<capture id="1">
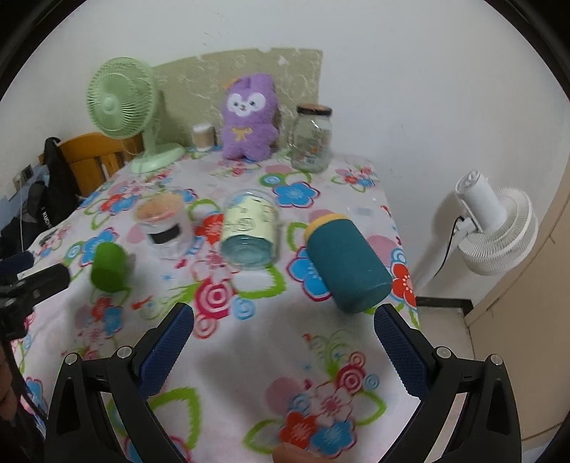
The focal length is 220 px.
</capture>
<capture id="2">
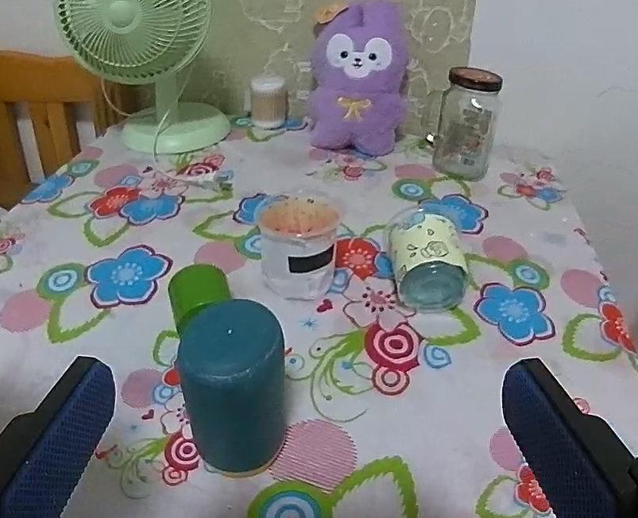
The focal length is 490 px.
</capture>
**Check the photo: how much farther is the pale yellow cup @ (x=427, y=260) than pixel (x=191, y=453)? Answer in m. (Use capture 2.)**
0.089

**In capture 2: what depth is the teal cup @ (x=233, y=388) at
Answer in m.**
0.236

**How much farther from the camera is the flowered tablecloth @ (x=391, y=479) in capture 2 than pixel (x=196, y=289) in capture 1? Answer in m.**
0.058

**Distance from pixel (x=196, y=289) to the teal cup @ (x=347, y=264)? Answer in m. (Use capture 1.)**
0.173

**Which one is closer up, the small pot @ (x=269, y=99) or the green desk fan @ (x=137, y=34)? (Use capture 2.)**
green desk fan

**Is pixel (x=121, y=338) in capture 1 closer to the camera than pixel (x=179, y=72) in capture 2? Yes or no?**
yes

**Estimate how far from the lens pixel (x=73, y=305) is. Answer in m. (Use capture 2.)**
0.411

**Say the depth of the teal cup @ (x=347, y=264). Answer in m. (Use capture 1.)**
0.213

